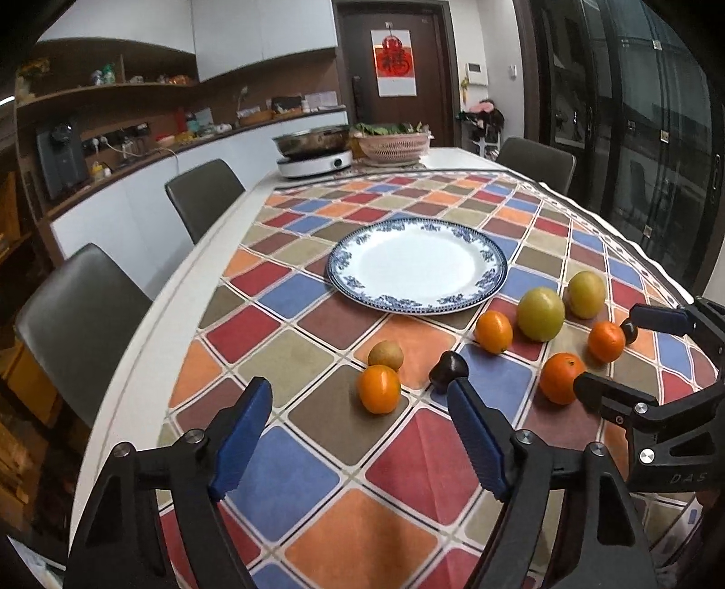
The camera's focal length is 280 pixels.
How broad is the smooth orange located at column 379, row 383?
about 3.0 cm
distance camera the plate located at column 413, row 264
about 33.3 cm
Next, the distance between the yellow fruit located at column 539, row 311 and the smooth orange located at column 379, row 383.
about 14.9 cm
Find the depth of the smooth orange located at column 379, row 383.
about 18.3 cm
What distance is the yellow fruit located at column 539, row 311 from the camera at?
about 20.2 cm
